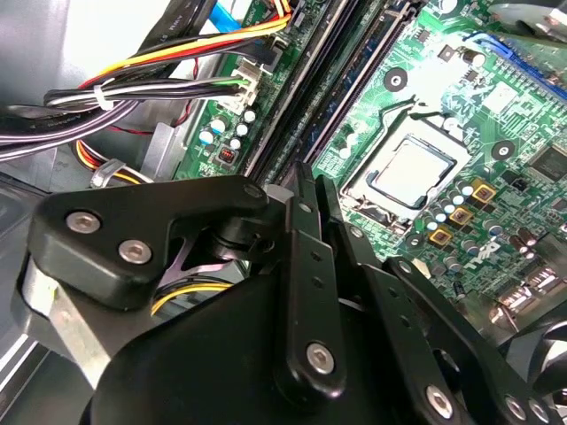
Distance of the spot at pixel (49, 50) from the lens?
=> about 0.198 meters
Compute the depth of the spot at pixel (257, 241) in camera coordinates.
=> about 0.112 meters
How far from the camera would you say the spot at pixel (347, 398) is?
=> about 0.067 meters
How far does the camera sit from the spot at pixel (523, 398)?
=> about 0.083 meters
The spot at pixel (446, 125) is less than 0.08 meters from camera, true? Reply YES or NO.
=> NO
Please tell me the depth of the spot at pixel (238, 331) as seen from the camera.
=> about 0.070 meters
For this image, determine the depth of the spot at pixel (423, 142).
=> about 0.192 meters
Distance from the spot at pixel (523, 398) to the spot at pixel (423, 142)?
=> about 0.138 meters
